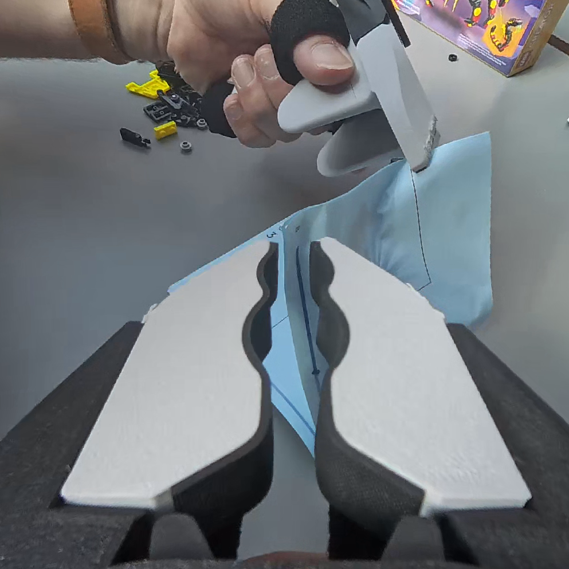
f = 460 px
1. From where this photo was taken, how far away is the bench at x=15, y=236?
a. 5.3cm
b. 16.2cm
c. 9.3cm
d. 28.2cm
d
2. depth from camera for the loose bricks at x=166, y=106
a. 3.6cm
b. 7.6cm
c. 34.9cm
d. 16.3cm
c
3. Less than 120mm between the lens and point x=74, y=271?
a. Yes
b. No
b
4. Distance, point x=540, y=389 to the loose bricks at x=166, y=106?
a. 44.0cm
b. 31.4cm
b
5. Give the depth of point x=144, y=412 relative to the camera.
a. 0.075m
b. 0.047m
a
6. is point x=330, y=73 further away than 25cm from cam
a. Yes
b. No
b
